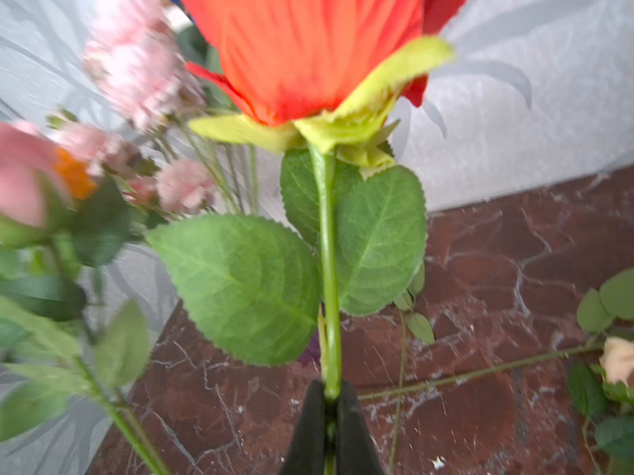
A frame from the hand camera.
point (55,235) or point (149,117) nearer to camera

point (55,235)

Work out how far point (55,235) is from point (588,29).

about 58.9 centimeters

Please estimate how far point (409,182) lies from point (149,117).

about 24.0 centimeters

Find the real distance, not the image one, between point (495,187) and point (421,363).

about 34.9 centimeters

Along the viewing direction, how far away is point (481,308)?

about 38.7 centimeters

